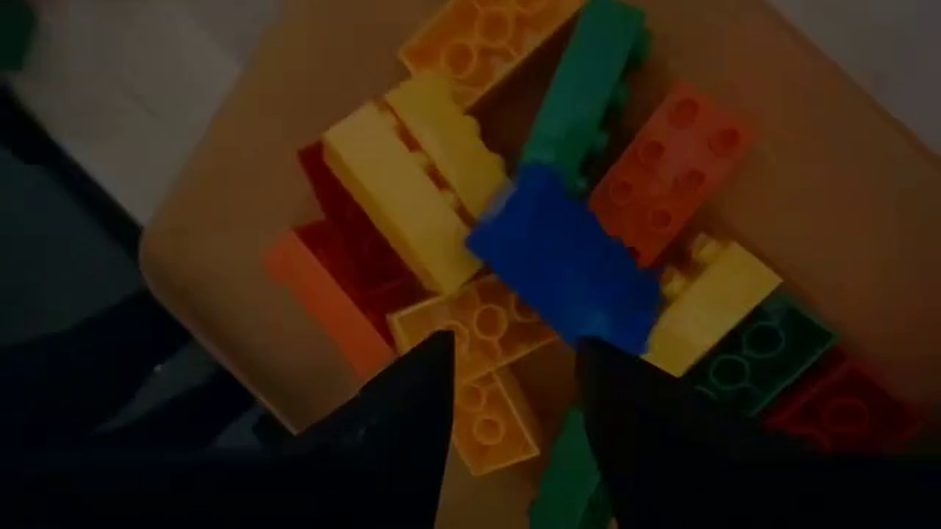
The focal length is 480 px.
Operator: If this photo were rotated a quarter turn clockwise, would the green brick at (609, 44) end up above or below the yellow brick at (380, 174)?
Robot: below
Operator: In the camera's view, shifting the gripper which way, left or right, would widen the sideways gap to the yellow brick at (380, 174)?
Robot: right
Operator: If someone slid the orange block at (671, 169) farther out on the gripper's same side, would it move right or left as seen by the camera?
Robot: right
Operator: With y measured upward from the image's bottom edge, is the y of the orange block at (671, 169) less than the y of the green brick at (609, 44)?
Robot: yes
